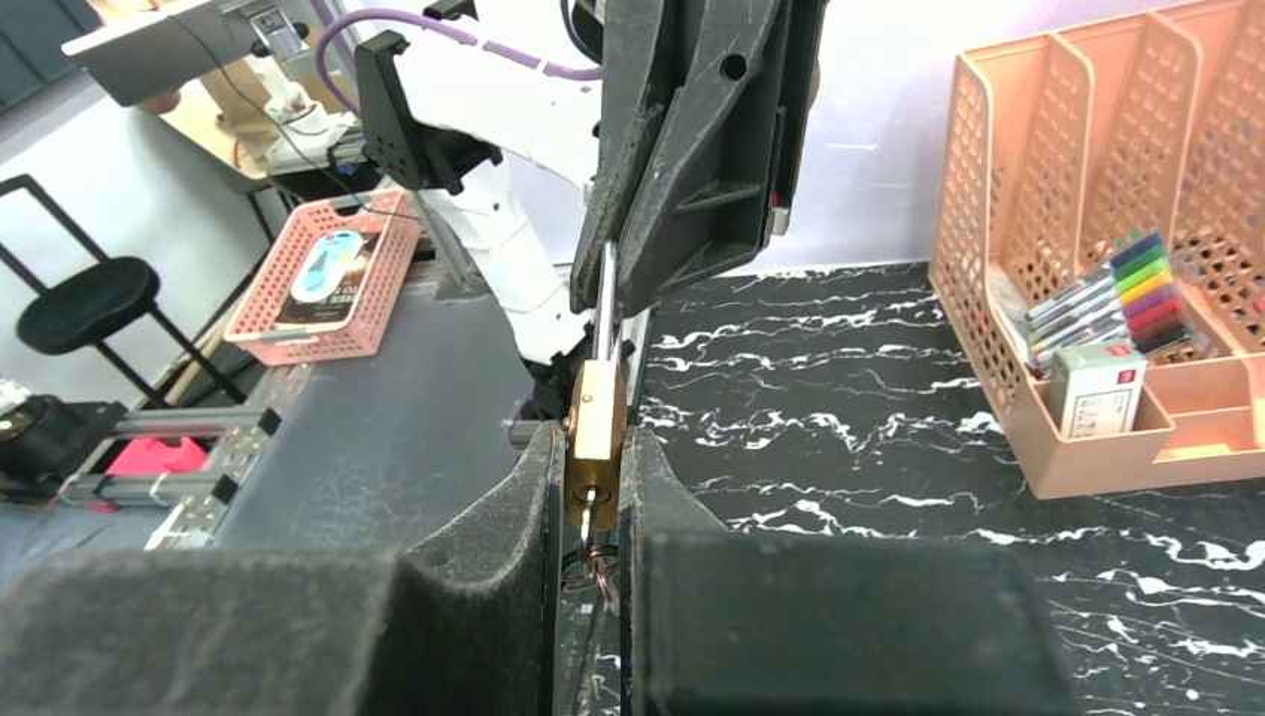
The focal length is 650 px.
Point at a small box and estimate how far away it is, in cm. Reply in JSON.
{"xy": [1100, 372], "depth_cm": 50.2}
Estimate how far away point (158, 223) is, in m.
2.234
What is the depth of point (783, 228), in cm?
23.6
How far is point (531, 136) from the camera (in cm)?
40.0
